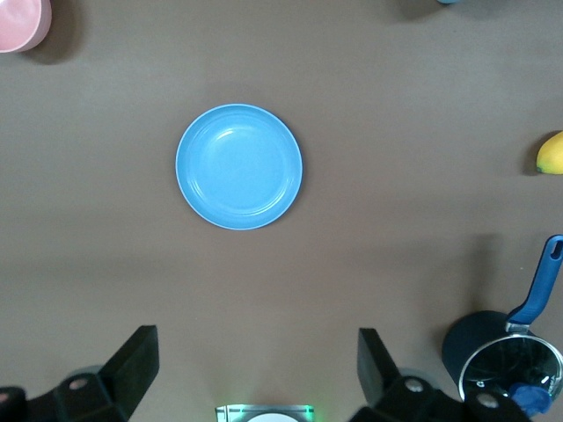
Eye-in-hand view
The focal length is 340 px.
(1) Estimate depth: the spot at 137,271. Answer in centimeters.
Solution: Its depth is about 60.8 centimeters.
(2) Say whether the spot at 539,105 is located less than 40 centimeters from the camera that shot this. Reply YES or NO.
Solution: NO
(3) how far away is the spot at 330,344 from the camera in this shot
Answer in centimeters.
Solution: 64.2 centimeters or so.
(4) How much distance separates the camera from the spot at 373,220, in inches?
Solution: The spot at 373,220 sits about 22.8 inches away.
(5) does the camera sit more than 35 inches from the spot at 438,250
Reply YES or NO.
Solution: NO
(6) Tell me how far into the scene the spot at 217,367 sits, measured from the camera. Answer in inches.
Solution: The spot at 217,367 sits about 25.9 inches away.
